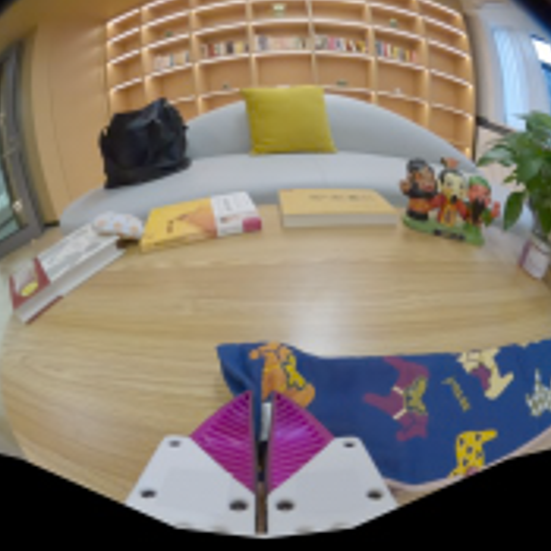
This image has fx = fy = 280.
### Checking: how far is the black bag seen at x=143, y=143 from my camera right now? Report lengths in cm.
roughly 86.7 centimeters

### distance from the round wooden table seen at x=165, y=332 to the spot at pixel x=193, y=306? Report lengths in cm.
roughly 4.7 centimeters

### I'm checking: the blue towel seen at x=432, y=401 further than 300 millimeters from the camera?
no

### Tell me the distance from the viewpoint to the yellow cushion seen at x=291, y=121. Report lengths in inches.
roughly 45.3 inches

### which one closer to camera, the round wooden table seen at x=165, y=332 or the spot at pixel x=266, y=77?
the round wooden table seen at x=165, y=332

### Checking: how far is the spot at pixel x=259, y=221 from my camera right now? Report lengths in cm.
roughly 44.7 centimeters

